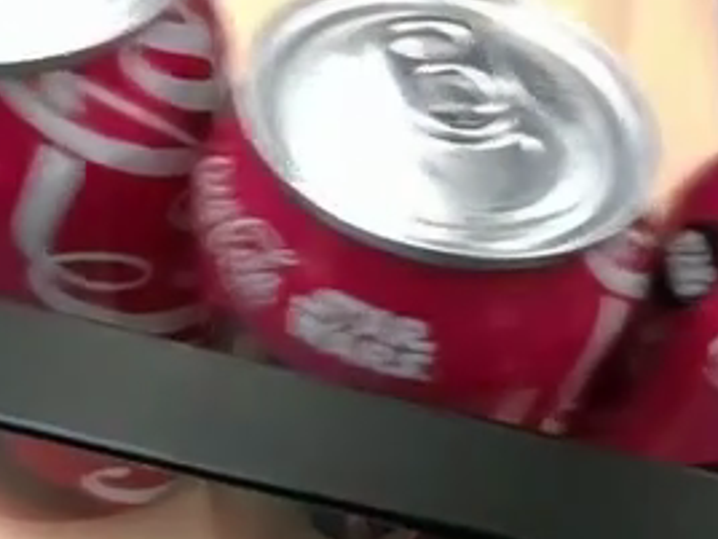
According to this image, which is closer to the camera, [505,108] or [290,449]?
[290,449]

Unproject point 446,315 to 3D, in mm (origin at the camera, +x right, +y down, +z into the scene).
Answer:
(10, 5, 98)

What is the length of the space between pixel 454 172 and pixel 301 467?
44mm

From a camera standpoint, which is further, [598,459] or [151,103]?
[151,103]

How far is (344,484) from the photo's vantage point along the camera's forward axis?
7.2 cm

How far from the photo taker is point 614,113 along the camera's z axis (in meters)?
0.112

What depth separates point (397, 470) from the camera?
0.072m

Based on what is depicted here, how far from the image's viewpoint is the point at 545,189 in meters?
0.103

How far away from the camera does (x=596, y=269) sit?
0.105 m

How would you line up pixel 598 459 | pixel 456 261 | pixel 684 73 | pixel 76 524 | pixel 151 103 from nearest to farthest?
pixel 598 459 < pixel 456 261 < pixel 151 103 < pixel 76 524 < pixel 684 73

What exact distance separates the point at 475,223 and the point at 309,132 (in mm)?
22

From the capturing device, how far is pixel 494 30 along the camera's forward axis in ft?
0.382

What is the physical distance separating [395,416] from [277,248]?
1.29 inches

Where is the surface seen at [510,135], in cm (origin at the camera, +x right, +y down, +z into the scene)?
(1.9, -1.6, 10.7)

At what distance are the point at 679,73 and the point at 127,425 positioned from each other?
0.309 m

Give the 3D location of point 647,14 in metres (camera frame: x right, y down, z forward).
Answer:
(0.118, -0.104, 0.355)

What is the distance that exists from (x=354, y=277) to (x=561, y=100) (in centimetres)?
3.7

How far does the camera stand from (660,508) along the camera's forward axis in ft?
0.232

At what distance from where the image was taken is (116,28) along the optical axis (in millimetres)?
113

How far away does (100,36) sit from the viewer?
0.366 ft

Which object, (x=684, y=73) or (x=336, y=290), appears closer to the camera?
(x=336, y=290)

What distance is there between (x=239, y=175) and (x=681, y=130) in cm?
24.8

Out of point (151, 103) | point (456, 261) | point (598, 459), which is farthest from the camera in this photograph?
point (151, 103)
